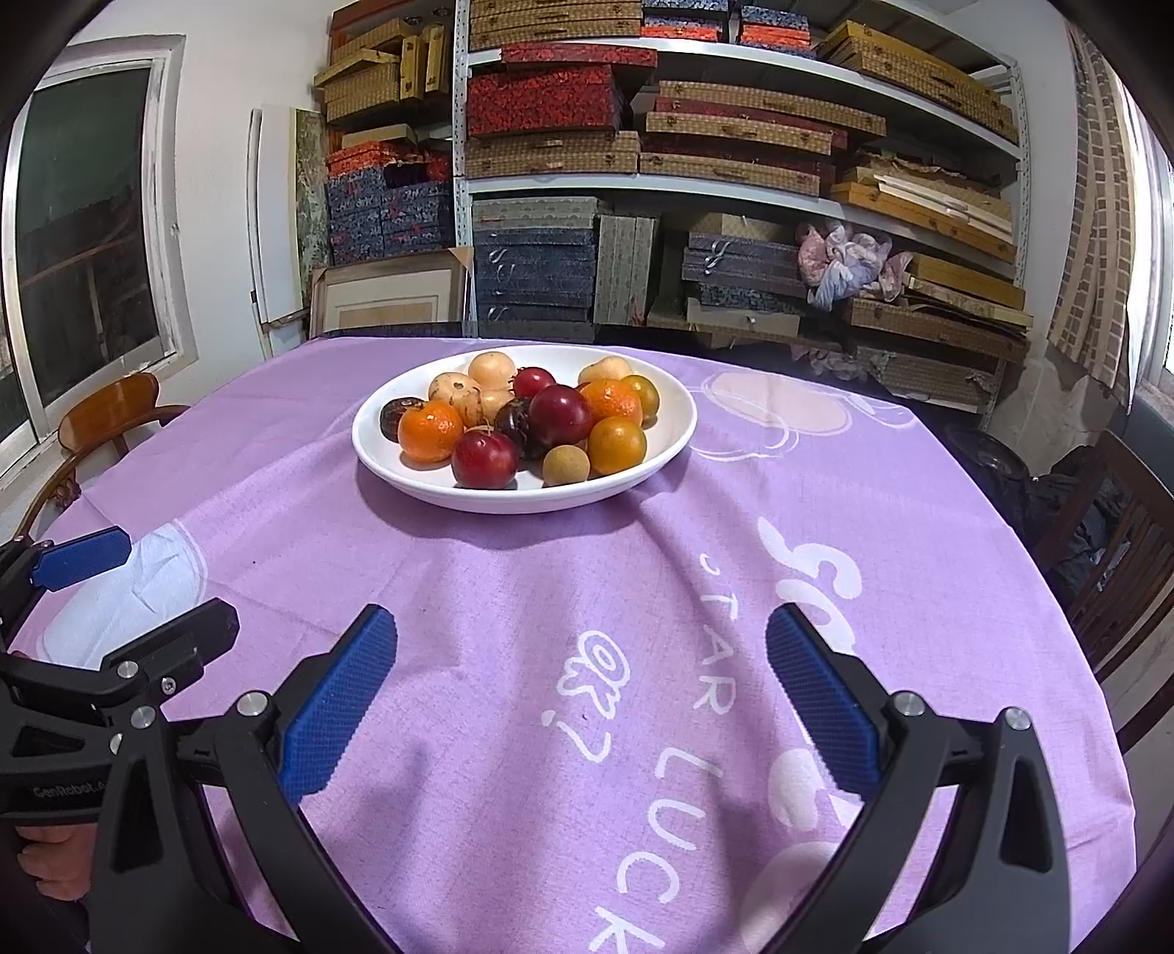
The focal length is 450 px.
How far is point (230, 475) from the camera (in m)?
0.309
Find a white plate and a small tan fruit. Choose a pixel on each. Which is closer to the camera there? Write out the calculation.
White plate: at (478, 501), depth ≈ 23.5 cm
Small tan fruit: at (613, 365), depth ≈ 36.2 cm
Depths: 23.5 < 36.2
Closer to the camera: white plate
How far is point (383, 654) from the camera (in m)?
0.092
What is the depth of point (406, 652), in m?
0.185
